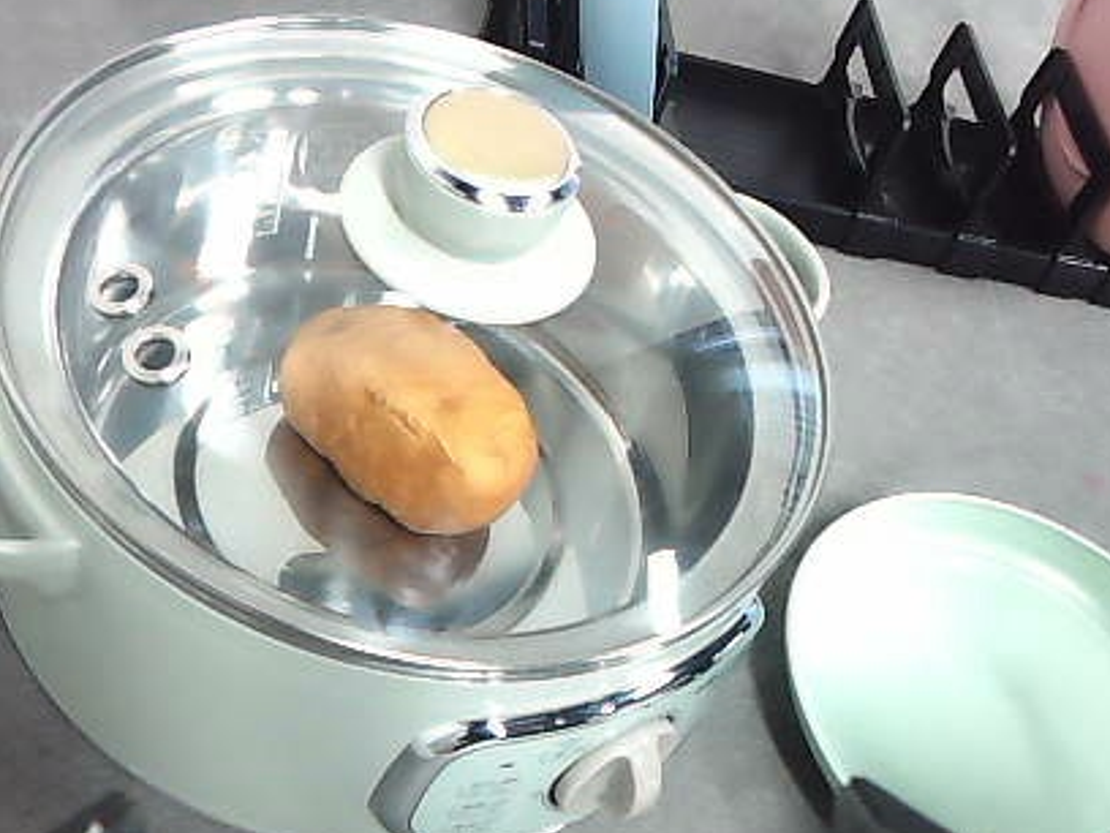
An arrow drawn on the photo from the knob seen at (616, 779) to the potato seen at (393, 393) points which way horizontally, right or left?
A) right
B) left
B

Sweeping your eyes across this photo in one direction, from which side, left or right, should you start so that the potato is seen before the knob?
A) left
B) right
A

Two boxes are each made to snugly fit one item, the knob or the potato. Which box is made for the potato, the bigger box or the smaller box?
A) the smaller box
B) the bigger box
B

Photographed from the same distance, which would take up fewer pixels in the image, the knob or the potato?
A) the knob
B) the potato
A

